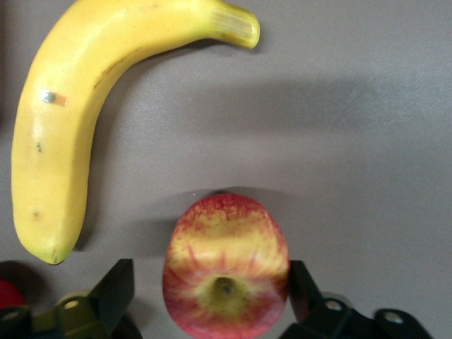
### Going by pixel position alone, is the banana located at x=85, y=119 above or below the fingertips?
The banana located at x=85, y=119 appears above the fingertips in the photo.

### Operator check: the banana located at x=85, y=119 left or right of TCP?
Easy: left.

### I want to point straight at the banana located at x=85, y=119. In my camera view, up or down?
Shift up.

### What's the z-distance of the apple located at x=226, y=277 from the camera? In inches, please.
Around 5.0 inches.

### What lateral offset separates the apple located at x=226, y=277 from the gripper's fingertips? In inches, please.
Approximately 0.4 inches right.

